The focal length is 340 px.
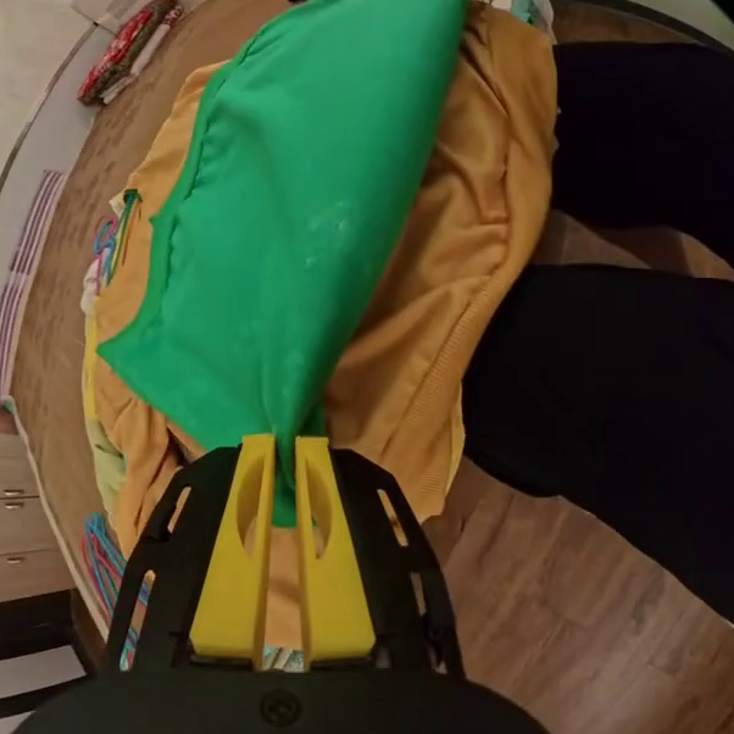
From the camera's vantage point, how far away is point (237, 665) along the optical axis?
0.045 metres

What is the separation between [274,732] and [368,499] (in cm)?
6.4

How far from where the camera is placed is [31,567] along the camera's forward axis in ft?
3.282

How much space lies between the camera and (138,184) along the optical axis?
1.475 feet

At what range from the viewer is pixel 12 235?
1.010 m

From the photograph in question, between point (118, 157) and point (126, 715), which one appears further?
point (118, 157)

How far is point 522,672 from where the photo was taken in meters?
0.567

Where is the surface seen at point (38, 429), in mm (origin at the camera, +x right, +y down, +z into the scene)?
(-1061, 151, 760)

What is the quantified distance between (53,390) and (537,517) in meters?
1.300

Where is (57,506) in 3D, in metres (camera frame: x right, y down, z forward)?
(-0.795, 0.331, 0.588)

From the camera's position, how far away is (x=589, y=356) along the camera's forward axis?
6.75 inches

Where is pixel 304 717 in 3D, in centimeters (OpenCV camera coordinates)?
(-0.6, 5.2, 3.3)

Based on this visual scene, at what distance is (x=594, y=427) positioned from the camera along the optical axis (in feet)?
0.546

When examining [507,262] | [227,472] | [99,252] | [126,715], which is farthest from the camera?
[99,252]

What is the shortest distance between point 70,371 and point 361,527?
90.5 cm

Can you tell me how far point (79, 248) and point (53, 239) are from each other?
63.4cm

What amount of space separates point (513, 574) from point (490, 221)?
74.1cm

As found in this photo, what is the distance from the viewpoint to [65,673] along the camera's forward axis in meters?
1.121

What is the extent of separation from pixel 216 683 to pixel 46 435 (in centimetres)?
113.1

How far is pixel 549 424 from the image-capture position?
0.188 metres

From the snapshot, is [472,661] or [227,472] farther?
[472,661]

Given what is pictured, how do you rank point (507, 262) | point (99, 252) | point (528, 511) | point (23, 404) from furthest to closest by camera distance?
point (23, 404), point (528, 511), point (99, 252), point (507, 262)

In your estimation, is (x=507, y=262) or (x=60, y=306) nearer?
(x=507, y=262)
